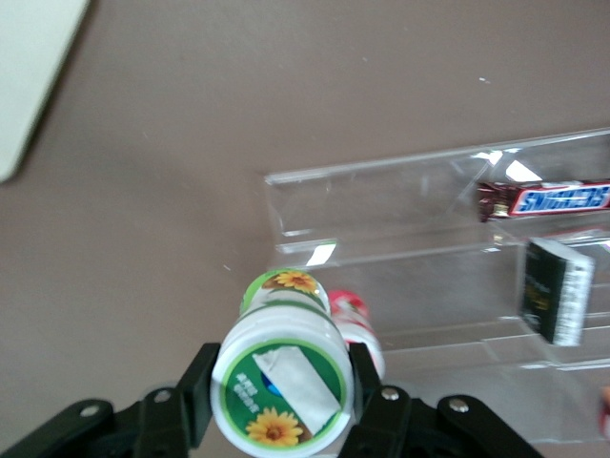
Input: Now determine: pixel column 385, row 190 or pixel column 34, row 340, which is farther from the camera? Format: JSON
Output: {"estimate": "pixel column 34, row 340"}
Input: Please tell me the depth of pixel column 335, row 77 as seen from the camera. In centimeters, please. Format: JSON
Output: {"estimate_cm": 38.4}
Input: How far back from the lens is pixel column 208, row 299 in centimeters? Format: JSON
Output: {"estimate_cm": 45.1}
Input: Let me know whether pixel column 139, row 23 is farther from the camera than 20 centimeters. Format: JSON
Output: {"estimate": true}
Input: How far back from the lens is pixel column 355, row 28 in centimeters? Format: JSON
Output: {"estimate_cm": 37.1}
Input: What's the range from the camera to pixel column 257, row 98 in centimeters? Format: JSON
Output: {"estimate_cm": 39.2}
